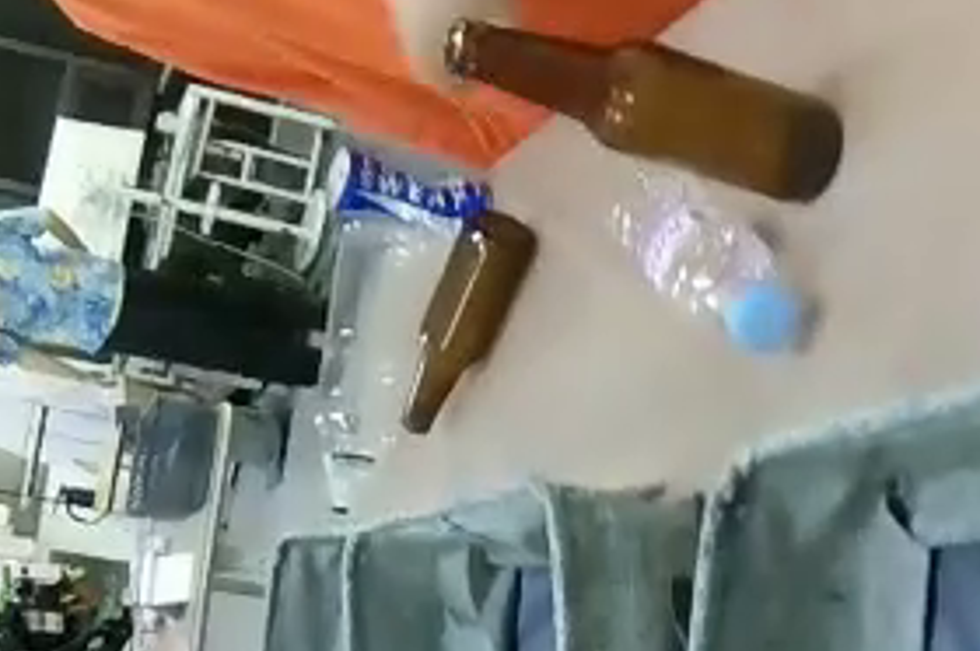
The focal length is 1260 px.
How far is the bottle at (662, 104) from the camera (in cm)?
59.6
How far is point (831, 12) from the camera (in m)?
0.608
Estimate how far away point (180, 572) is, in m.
2.640
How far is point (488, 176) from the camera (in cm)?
105.7
